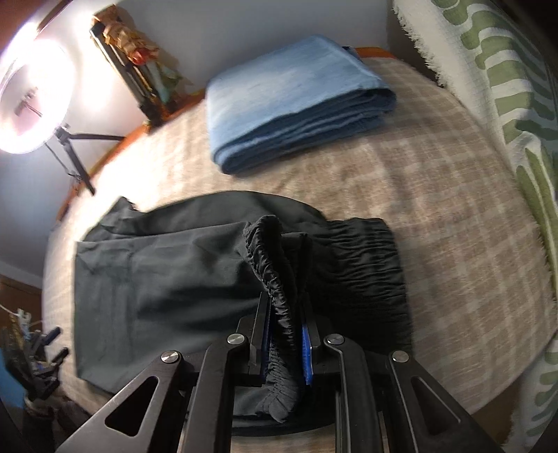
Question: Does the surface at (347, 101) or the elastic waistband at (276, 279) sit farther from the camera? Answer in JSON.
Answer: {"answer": "surface at (347, 101)"}

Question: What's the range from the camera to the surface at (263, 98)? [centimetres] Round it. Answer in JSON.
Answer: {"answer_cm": 23}

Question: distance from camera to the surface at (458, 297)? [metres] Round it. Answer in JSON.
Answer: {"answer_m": 0.14}

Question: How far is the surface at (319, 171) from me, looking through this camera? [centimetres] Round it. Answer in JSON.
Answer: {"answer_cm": 21}

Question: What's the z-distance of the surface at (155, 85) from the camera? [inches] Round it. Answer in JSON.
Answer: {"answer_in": 11}

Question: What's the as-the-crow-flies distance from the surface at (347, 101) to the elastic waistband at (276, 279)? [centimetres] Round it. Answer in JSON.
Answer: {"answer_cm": 20}

